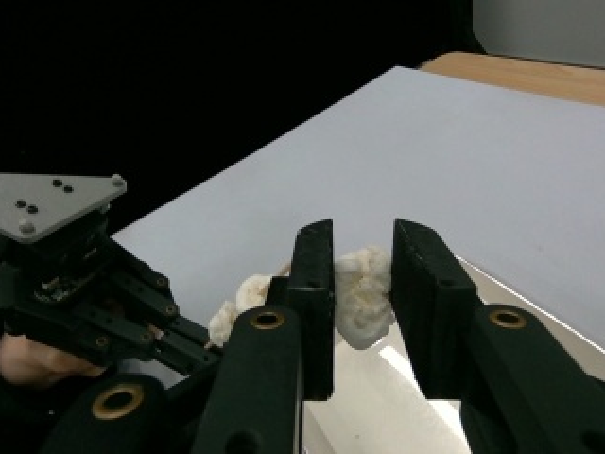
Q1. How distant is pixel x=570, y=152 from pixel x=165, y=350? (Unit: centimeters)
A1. 34.0 cm.

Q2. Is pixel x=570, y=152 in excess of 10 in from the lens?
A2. Yes.

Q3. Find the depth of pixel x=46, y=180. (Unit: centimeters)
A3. 20.3 cm.

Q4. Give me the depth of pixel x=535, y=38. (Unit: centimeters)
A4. 105.0 cm.

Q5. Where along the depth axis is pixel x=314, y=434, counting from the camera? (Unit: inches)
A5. 9.2 in.

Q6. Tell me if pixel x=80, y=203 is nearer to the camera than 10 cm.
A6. No.

